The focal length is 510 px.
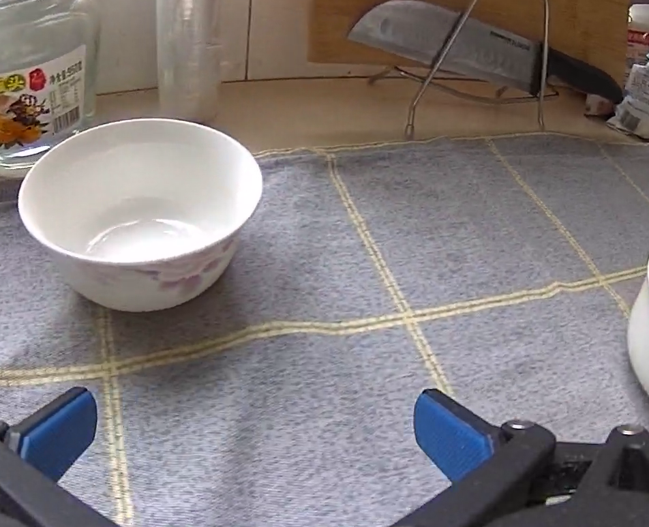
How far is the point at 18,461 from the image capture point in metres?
0.073

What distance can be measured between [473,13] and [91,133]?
298 mm

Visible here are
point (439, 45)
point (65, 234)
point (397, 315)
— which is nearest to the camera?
point (65, 234)

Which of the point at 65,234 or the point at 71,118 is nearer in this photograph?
the point at 65,234

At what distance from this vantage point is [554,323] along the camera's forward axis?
269mm

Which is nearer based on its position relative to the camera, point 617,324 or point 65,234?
point 65,234

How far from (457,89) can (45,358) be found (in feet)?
1.379

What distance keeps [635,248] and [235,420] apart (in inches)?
12.62

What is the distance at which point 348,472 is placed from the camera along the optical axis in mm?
189

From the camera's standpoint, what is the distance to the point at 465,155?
37.9 cm

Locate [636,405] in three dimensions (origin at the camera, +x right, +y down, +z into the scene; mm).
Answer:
(174, 76, 234)

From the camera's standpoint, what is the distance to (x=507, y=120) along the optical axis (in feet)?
1.460

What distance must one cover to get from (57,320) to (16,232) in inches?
3.09

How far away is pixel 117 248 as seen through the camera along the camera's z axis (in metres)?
0.247

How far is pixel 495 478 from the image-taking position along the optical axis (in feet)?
0.248

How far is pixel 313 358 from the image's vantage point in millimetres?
224

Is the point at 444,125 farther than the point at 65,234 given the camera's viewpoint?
Yes

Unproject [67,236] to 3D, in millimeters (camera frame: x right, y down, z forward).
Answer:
(-125, -14, 226)

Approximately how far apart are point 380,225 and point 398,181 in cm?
5.1

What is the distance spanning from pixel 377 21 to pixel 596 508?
34.2 cm

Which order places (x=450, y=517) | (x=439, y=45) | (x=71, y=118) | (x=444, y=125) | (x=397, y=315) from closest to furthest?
(x=450, y=517)
(x=397, y=315)
(x=71, y=118)
(x=439, y=45)
(x=444, y=125)

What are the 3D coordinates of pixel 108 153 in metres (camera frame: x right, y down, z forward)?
(-0.112, -0.059, 0.246)

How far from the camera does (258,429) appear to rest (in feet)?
0.644
